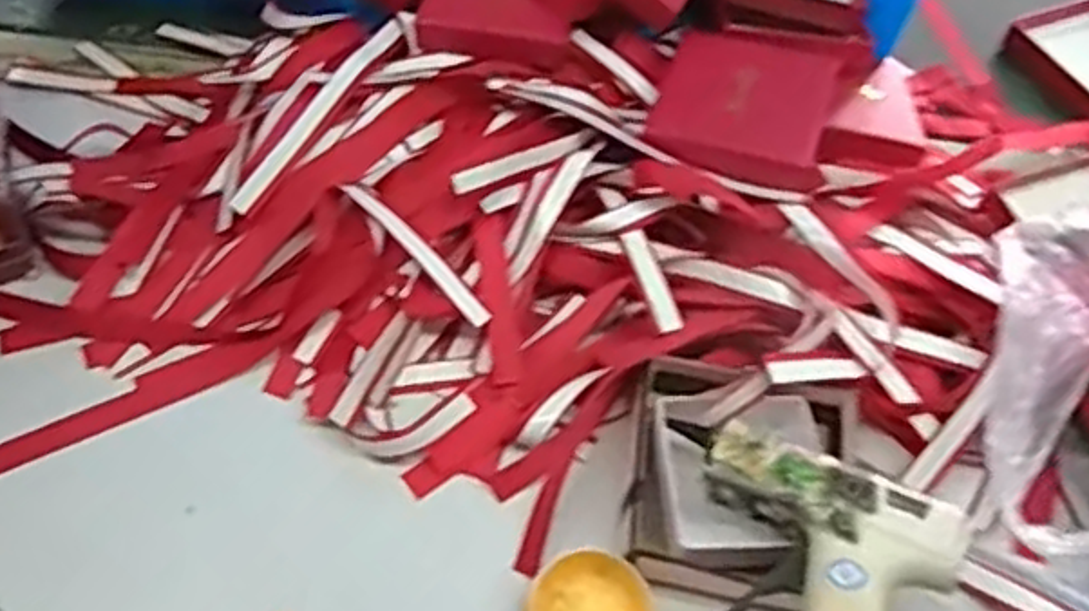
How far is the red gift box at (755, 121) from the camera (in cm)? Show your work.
Opposite edges: (659, 86), (827, 124)
True span ~ 9.6 cm
Span in the image = sqrt((827 - 659)**2 + (124 - 86)**2) = 172 px
Focal length ~ 1040 px
Depth = focal length * true span / span in the image = 1040 * 9.6 / 172 = 58.0 cm
